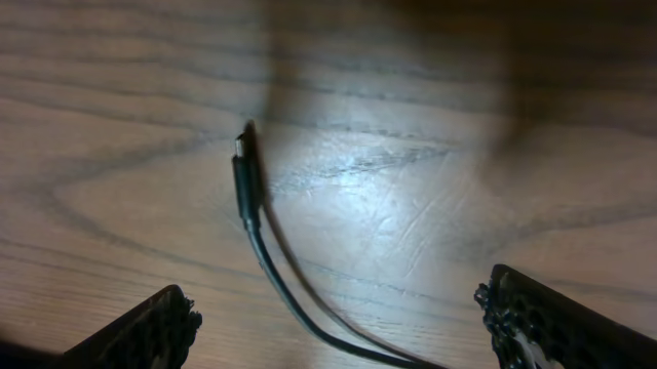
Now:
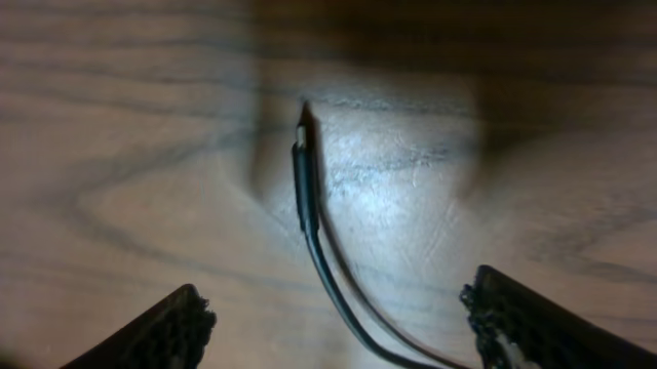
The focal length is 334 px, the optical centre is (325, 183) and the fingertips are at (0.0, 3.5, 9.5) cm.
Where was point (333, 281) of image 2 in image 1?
[279, 276]
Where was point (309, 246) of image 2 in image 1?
[252, 243]
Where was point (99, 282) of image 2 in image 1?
[77, 266]
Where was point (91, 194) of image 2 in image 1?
[65, 188]
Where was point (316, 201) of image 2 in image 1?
[259, 202]
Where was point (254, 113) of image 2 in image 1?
[202, 123]
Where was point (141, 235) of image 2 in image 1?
[113, 225]
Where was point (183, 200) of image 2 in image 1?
[149, 196]
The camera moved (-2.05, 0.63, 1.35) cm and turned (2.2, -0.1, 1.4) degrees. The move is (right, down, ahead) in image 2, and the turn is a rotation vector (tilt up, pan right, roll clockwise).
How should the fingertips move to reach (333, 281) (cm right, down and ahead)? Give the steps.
In image 1: (279, 276)
Lens distortion: small
Without the rotation = (279, 276) rotated by (-2.2, 0.1, -1.4) degrees = (282, 291)
Disparity in x = 282 - 333 = -51 px
Pixels from centre = 282 - 325 = -43 px
Depth = (focal length * move right - pixels from centre * move ahead) / disparity = (334 * (-2.05) - (-43) * 1.35) / (-51) = (-684.7 - (-58.05)) / (-51) = -626.65 / (-51) = 12.3 cm
Right of the camera = (x - centre x) * depth / focal length = (333 - 325) * 12.3 / 334 = 0.3 cm
Down from the camera = (y - centre y) * depth / focal length = (281 - 183) * 12.3 / 334 = 3.6 cm
From the fingertips = (right, down, depth) - fingertips = (0.3, 3.6, 12.3) - (0.0, 3.5, 9.5) = (0.3, 0.1, 2.8) cm
If I closed now, would that point be between the fingertips? no
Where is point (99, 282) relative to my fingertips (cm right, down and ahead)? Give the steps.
In image 1: (77, 266)
Lens distortion: small
Without the rotation = (77, 266) rotated by (-2.2, 0.1, -1.4) degrees = (78, 286)
Disparity in x = 78 - 99 = -21 px
Pixels from centre = 78 - 325 = -247 px
Depth = (focal length * move right - pixels from centre * move ahead) / disparity = (334 * (-2.05) - (-247) * 1.35) / (-21) = (-684.7 - (-333.45)) / (-21) = -351.25 / (-21) = 16.7 cm
Right of the camera ≈ -11.4 cm
Down from the camera ≈ 5.1 cm
From the fingertips = (right, down, depth) - fingertips = (-11.4, 5.1, 16.7) - (0.0, 3.5, 9.5) = (-11.4, 1.6, 7.2) cm
If I closed now, would that point be between the fingertips? no
